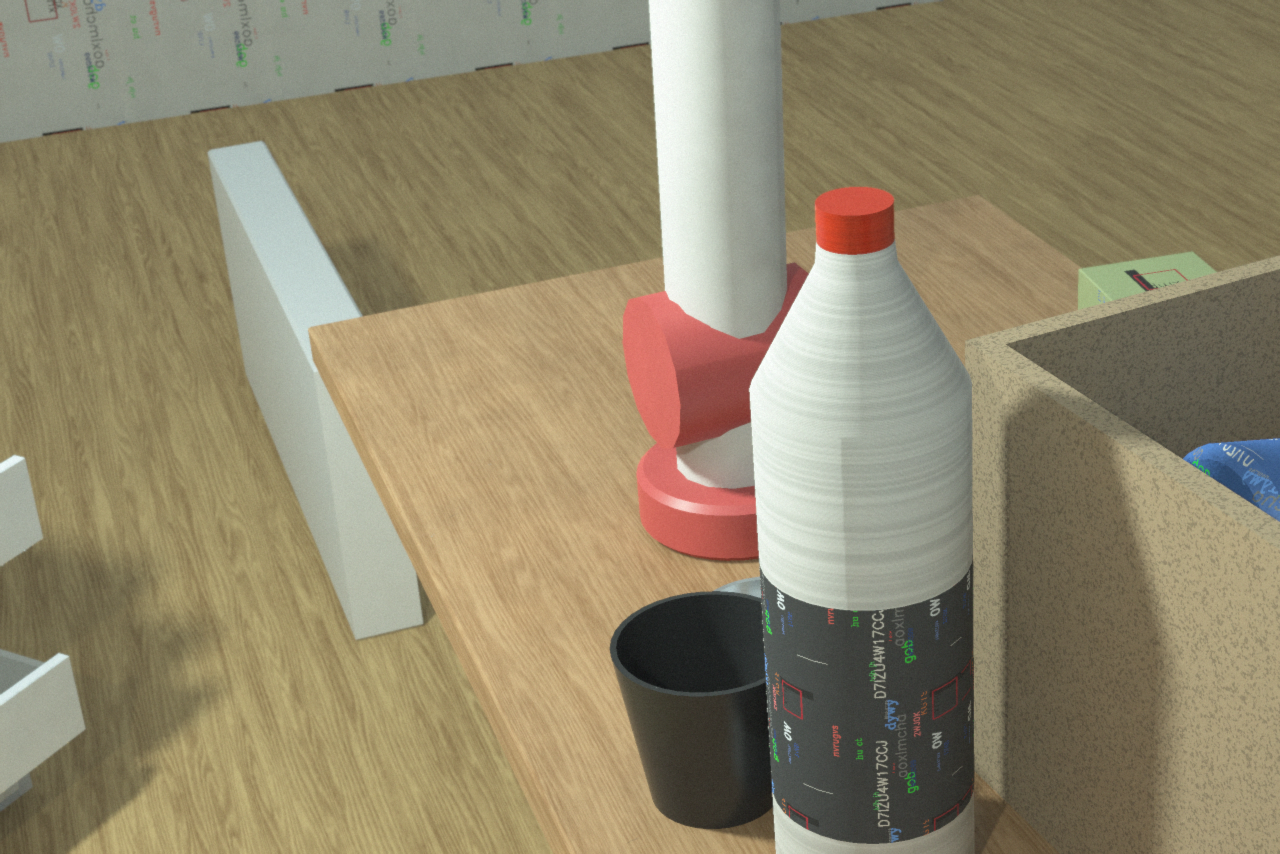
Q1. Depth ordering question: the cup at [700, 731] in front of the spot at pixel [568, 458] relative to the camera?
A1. yes

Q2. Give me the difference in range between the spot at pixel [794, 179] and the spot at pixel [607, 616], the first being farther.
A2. The depth of the spot at pixel [794, 179] exceeds that of the spot at pixel [607, 616] by 2249 mm.

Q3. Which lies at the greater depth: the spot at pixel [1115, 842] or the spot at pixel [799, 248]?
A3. Comparing the spot at pixel [1115, 842] with the spot at pixel [799, 248], the object at greater depth is the spot at pixel [799, 248].

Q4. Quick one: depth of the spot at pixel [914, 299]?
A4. The camera sees the spot at pixel [914, 299] at a depth of 839 mm.

